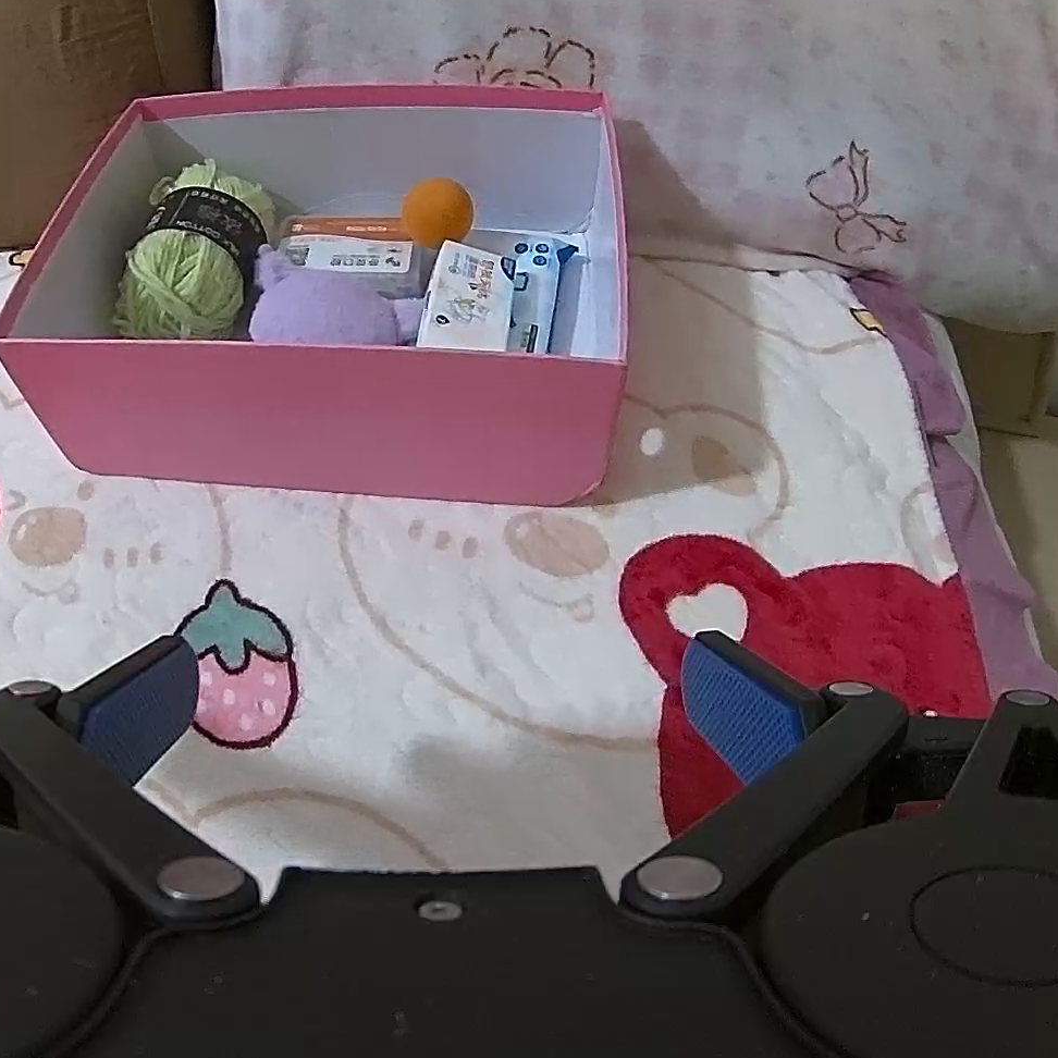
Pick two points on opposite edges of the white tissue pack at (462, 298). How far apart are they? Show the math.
Actual size ≈ 4.3 cm
Endpoints: (426, 293), (512, 305)
Apparent size = √((512 − 426)² + (305 − 293)²) = 87 px
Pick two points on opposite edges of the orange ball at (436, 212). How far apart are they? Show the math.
Actual size ≈ 4.1 cm
Endpoints: (400, 224), (473, 200)
Apparent size = √((473 − 400)² + (224 − 200)²) = 77 px
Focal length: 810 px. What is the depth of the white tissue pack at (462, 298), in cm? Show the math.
Depth = focal length × actual size / apparent size = 810 × 4.3 / 87 = 40.0 cm
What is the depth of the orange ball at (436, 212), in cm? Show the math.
Depth = focal length × actual size / apparent size = 810 × 4.1 / 77 = 43.1 cm
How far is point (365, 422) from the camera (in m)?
0.341
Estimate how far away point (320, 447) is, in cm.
36.2
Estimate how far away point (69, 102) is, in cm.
42.5
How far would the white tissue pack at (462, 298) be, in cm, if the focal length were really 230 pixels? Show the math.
Depth = focal length × actual size / apparent size = 230 × 4.3 / 87 = 11.4 cm
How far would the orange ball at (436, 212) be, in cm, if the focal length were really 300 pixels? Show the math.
Depth = focal length × actual size / apparent size = 300 × 4.1 / 77 = 16.0 cm
